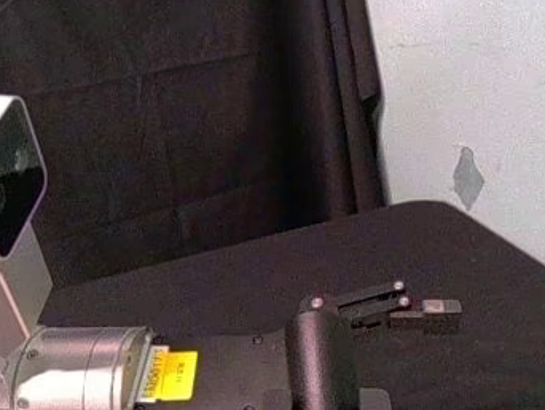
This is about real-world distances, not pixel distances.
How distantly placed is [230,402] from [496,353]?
10.70 inches

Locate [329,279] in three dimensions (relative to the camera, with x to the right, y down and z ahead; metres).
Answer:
(0.057, 0.075, 0.623)

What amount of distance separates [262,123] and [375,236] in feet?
0.970

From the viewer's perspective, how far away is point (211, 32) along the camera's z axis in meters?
0.853

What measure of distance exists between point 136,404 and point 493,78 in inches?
18.55

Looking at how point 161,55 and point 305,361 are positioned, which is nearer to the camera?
point 305,361

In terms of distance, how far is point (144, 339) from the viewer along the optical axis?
300mm

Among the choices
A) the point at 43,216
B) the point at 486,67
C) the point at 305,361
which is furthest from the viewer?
the point at 43,216

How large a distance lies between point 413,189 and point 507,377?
44.2 cm

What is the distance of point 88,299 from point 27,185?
481 mm

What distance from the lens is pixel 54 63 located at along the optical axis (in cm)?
77.6

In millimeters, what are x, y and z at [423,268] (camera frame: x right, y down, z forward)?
(148, 63, 611)

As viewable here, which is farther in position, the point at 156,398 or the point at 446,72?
the point at 446,72

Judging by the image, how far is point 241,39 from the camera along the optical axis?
0.874 metres

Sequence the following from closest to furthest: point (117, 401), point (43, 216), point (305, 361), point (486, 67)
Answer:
point (305, 361) < point (117, 401) < point (486, 67) < point (43, 216)

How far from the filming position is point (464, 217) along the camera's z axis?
0.707 m

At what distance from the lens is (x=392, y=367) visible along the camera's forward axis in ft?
1.564

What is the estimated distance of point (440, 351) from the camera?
483 millimetres

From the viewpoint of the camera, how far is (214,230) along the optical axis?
91.7 centimetres

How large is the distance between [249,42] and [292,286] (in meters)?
0.402

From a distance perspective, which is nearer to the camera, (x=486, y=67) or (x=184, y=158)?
(x=486, y=67)

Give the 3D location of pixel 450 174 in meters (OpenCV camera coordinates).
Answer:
(0.211, -0.036, 0.739)

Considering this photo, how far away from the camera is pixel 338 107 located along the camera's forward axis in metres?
0.909
